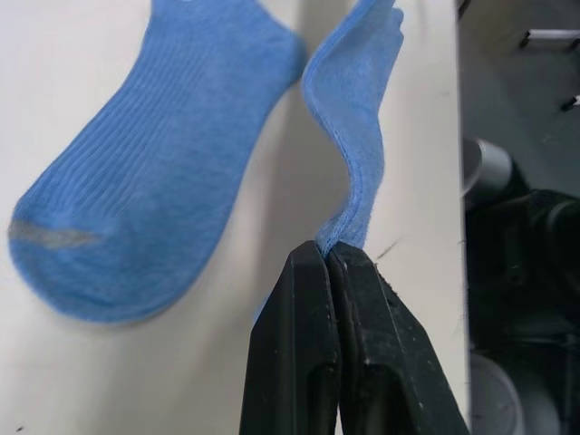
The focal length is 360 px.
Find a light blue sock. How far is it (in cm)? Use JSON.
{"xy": [115, 230], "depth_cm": 14.6}
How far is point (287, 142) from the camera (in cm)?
19.3
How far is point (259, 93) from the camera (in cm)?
20.0
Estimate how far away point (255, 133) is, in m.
0.19
